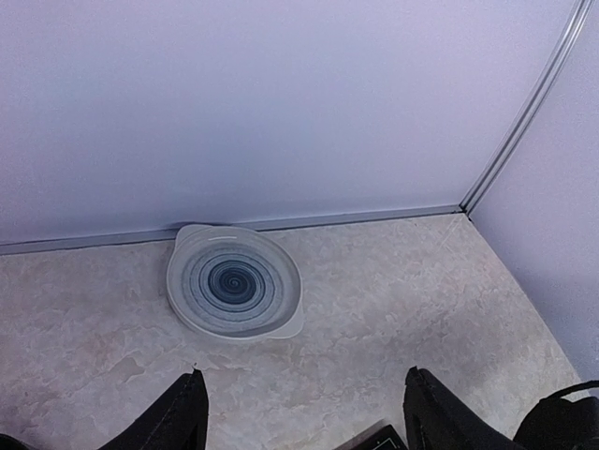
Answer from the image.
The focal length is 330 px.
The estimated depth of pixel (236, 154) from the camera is 0.458 m.
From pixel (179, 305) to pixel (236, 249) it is 0.127 m.
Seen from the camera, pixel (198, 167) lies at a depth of 0.449 m.
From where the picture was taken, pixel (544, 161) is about 0.624 m away.
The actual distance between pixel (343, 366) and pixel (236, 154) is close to 0.326 m.
